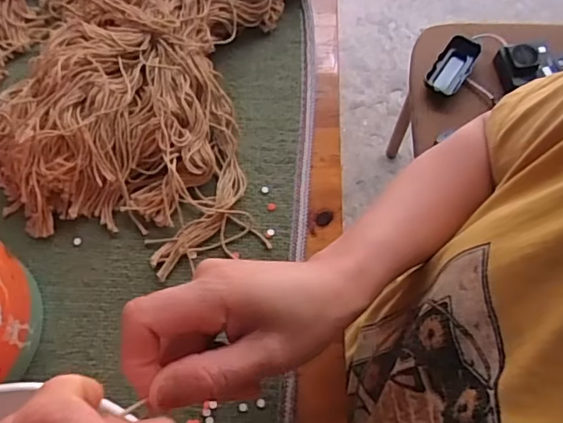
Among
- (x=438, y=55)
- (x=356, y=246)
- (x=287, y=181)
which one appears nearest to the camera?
(x=356, y=246)

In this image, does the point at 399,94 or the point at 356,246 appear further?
the point at 399,94

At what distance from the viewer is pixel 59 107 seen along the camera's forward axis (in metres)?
0.381

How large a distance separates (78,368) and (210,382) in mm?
168

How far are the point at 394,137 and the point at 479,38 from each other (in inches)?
14.48

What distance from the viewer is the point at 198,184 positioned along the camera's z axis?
0.407 meters

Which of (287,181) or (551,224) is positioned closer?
(551,224)

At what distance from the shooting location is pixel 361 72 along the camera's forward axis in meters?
1.314

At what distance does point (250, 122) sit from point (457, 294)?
22.8 cm

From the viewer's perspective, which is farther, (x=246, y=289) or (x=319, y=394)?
(x=319, y=394)

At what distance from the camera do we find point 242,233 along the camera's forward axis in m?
0.398

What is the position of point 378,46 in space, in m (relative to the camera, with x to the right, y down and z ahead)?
(0.251, -0.426, 1.349)

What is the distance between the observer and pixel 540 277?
0.247m

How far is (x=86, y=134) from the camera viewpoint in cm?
38.2

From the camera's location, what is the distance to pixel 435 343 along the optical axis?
0.289 meters

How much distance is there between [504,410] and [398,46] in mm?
1243

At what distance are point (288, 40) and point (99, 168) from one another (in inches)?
8.01

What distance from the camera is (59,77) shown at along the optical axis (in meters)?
0.393

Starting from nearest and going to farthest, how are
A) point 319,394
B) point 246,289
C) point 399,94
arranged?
point 246,289 → point 319,394 → point 399,94

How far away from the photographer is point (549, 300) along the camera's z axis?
0.240m

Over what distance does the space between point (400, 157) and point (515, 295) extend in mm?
992

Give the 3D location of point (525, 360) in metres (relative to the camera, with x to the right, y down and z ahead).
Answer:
(0.112, 0.068, 0.238)

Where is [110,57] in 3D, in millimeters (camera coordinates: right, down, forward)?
(-132, -119, 402)
